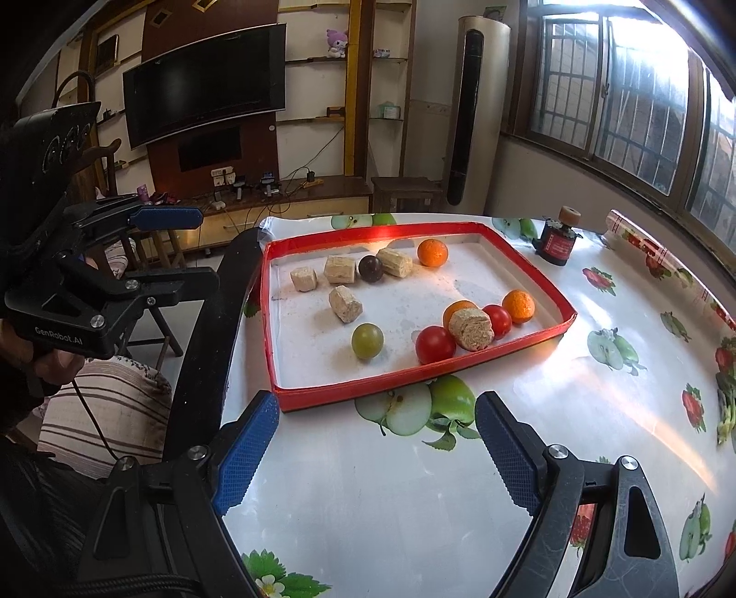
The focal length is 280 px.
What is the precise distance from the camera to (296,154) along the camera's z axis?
70.68 inches

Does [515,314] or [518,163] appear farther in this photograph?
[518,163]

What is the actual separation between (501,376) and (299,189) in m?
1.872

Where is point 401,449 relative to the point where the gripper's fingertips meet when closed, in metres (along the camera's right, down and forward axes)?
(0.016, 0.053, 0.047)

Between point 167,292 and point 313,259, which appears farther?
point 313,259

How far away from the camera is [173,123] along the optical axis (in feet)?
4.092

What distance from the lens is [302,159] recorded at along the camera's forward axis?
1.828 m

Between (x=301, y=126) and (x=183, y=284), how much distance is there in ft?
6.858

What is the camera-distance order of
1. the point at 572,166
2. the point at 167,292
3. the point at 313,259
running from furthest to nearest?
the point at 572,166, the point at 313,259, the point at 167,292

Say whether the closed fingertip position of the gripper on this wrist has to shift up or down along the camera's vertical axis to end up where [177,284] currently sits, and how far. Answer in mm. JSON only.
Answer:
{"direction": "up", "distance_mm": 52}

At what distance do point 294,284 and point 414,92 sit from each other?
2.094 meters

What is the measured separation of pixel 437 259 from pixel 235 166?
2.042 m

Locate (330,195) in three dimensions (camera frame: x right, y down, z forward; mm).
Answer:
(-283, -772, 1678)

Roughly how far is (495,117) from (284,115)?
4.815 ft

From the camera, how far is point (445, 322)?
239 millimetres

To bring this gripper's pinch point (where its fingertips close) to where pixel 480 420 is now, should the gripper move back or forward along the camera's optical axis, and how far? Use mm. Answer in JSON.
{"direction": "back", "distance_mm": 24}

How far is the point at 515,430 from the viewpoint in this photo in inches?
3.18

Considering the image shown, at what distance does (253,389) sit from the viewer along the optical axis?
0.646 feet

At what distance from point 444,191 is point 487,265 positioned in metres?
1.824

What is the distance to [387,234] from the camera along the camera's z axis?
0.347 meters

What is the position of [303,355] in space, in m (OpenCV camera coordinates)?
(-0.059, 0.032, 0.228)

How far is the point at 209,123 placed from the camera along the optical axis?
4.442ft

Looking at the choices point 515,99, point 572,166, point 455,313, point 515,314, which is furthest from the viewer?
point 515,99

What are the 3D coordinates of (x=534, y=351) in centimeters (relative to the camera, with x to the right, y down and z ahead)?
(15.6, 3.4, 24.5)

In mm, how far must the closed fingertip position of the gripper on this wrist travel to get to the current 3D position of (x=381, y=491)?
77

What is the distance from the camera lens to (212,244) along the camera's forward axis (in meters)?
1.624

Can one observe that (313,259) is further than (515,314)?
Yes
